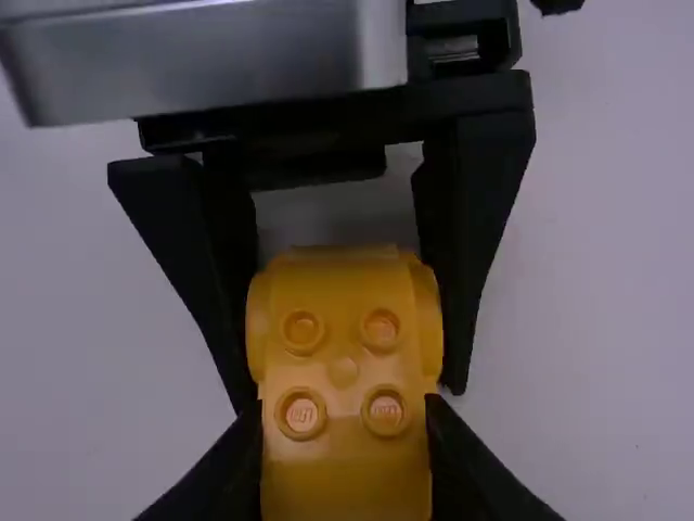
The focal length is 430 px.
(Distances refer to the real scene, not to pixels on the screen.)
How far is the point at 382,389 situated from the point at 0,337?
0.150 m

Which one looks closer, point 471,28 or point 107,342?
point 471,28

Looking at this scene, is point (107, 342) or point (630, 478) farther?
point (107, 342)

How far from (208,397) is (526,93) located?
0.127 meters

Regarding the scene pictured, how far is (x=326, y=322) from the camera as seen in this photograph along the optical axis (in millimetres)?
91

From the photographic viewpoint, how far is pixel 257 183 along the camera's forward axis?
0.136m

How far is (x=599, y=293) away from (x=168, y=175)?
0.143m

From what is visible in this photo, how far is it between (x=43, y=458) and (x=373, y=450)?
118 mm

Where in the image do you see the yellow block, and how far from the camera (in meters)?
(344, 479), 0.080 meters

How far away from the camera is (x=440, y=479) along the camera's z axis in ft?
0.249

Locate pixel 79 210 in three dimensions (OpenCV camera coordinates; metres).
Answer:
(-0.112, -0.023, 0.176)

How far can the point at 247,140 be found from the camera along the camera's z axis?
100 millimetres

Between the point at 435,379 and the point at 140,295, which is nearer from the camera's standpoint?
the point at 435,379

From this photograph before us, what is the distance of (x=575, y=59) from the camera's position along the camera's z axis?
0.661 feet

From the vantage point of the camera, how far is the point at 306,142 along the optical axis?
0.347ft

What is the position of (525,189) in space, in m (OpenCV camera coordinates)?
(0.071, -0.031, 0.170)

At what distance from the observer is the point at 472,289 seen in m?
0.108

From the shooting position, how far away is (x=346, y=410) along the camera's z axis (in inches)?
3.31
